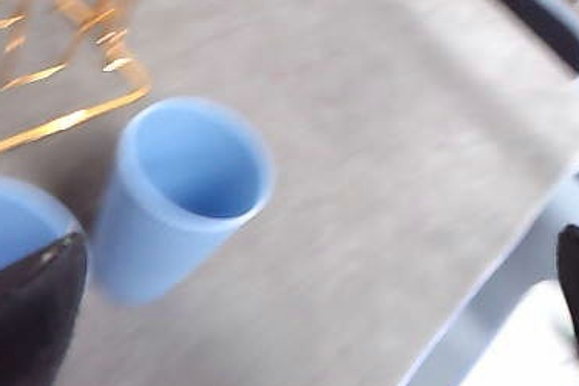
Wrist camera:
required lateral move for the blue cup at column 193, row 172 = left
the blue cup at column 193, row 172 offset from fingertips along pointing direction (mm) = 273
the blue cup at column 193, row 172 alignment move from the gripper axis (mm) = left: 79 / down: 113
